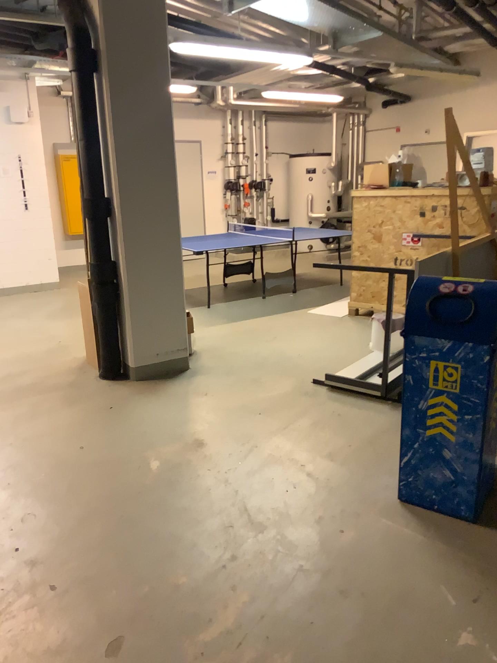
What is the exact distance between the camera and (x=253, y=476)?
291cm

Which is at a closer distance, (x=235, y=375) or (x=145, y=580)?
(x=145, y=580)

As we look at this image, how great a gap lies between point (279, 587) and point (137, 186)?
2.96 m

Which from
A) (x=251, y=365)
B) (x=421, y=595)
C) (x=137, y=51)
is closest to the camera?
(x=421, y=595)

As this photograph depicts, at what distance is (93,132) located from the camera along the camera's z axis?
4012 mm

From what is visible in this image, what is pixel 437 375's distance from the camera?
242cm

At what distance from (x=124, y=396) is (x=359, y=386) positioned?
1.71 m

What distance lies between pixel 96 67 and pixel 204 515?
311 centimetres

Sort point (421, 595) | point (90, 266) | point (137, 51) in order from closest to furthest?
point (421, 595)
point (137, 51)
point (90, 266)

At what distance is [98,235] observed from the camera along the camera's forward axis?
4.14 meters

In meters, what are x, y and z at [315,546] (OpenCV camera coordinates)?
(0.29, 0.95, 2.35)

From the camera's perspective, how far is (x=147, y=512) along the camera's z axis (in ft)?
8.59

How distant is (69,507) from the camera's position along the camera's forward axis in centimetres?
268

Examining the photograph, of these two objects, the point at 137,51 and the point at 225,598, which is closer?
the point at 225,598

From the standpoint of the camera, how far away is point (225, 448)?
3.22m

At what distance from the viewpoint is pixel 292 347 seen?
4.97 m

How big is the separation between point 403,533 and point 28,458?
211 cm

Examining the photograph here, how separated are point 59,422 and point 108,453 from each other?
0.63 meters

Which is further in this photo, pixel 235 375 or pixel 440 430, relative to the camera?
pixel 235 375

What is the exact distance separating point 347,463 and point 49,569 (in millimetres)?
1575

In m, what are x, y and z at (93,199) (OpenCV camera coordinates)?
(-1.15, -0.93, 4.09)

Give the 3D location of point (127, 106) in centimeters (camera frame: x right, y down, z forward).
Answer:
(-86, -156, 393)

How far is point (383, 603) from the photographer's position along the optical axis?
6.66ft
